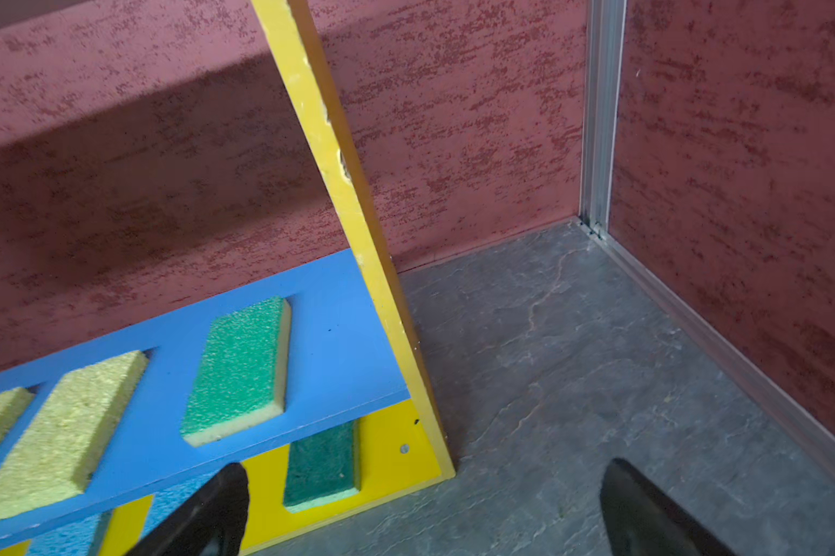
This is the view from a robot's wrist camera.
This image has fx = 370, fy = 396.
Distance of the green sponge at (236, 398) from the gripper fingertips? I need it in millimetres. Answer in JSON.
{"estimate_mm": 219}

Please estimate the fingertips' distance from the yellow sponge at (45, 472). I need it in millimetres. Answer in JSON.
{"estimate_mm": 328}

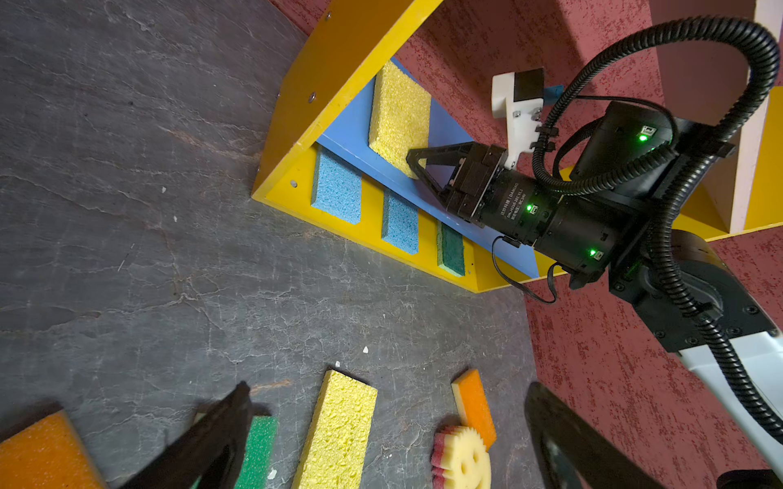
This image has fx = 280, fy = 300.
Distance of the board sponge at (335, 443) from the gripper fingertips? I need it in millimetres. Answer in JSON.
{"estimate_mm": 264}

